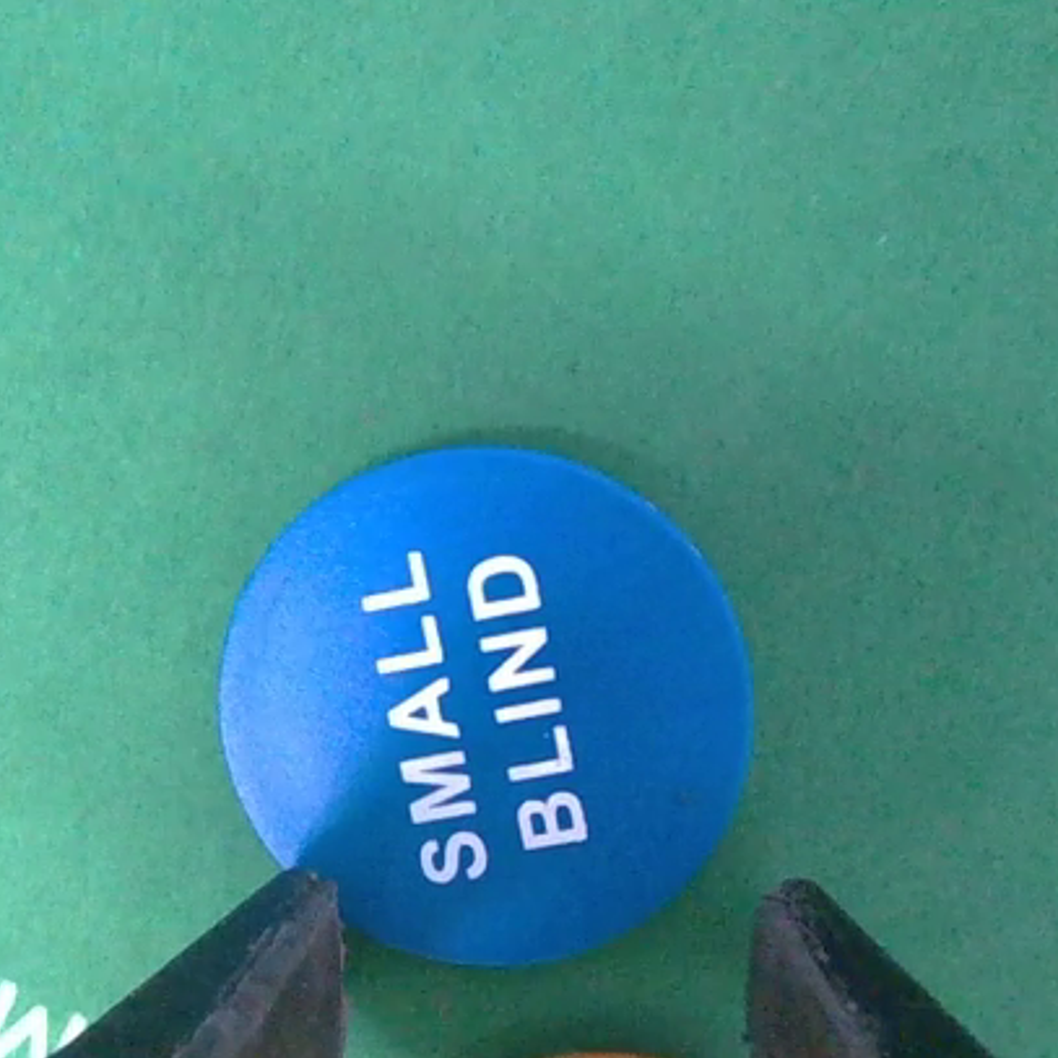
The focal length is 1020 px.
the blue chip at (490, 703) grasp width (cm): 4.8
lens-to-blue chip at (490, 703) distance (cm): 9.2
